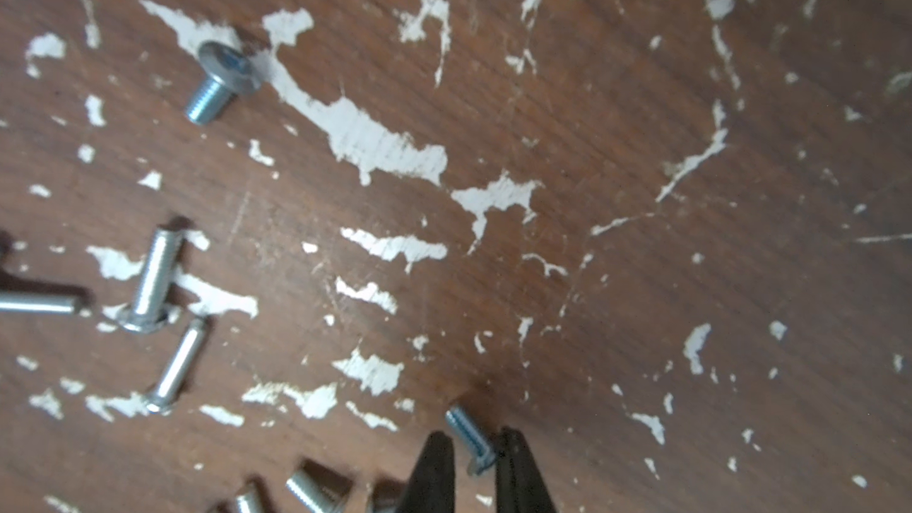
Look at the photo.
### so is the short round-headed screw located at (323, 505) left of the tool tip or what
yes

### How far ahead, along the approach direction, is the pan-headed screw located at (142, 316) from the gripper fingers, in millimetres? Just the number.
13

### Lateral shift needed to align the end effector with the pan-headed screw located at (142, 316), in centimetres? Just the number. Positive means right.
-7.5

